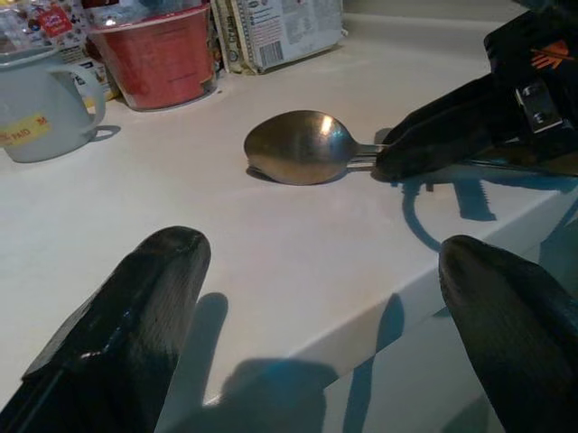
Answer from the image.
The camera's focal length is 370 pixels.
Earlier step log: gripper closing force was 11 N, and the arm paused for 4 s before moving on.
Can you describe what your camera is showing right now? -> A metal spoon lies on a white surface beside a black gripper-like part, with a light-coloured mug, a red tub and some packages at the back and two dark gripper fingers in the foreground.
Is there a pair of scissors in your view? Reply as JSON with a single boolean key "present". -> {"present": false}
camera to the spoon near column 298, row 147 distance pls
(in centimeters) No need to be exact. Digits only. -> 21
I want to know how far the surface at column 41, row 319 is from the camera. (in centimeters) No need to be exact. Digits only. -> 16
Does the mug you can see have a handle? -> Yes, it does.
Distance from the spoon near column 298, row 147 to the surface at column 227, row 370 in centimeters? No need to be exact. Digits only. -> 13
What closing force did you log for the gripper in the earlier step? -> The logged gripper closing force was 11 N.
